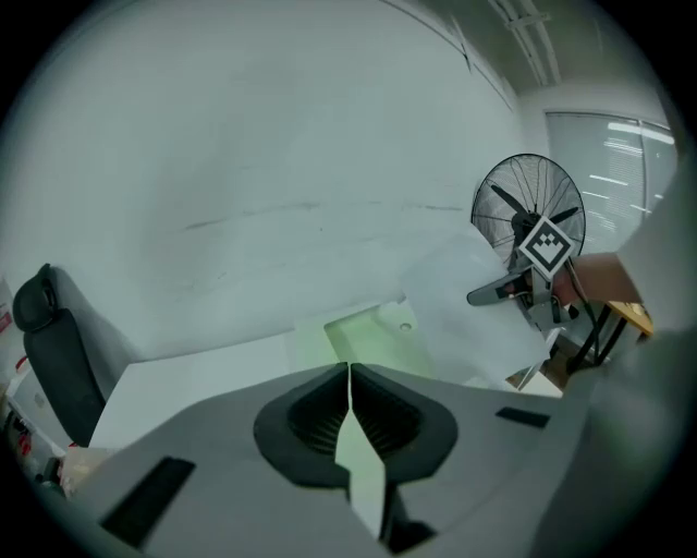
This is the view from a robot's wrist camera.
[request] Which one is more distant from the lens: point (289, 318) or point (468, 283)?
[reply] point (289, 318)
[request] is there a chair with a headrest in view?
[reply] yes, there's a black chair with a headrest.
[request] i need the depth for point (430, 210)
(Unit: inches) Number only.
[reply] 22.7
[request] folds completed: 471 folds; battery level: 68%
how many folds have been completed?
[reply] 471 folds
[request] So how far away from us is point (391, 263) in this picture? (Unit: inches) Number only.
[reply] 22.6
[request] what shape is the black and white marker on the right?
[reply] square, tilted like a diamond
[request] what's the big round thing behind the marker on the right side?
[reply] it's a black fan with a wire cage.
